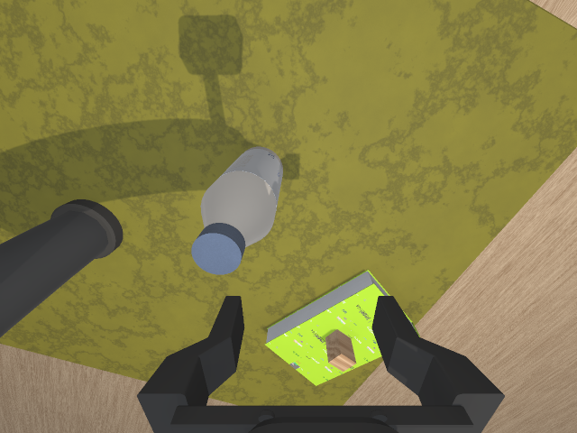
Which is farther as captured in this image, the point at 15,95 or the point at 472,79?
the point at 15,95

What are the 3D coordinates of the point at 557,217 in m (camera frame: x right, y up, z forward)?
(1.285, -0.006, 1.174)

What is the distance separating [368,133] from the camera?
0.298 meters

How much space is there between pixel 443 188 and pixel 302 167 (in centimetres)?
18.8

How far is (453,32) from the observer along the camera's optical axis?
0.253 metres

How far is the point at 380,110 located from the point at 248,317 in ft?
1.253

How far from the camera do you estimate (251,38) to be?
10.26 inches

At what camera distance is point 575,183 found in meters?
1.100

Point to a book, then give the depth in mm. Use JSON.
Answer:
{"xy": [324, 319], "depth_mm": 389}

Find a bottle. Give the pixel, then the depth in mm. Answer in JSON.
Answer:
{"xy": [238, 210], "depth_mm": 168}

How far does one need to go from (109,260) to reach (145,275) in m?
0.059

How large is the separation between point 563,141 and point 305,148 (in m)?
0.309

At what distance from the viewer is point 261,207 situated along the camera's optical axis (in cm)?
18.3

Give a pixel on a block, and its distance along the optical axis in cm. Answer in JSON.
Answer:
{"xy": [340, 350], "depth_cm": 36.4}

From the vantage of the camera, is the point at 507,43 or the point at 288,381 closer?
the point at 507,43

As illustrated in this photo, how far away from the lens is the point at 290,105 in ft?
0.943

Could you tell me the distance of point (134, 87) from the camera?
0.284 meters

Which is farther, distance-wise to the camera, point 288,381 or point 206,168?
point 288,381

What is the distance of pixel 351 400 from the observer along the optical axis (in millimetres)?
1864

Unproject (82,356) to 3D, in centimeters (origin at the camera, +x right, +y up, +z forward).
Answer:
(-41.9, -28.5, 50.0)
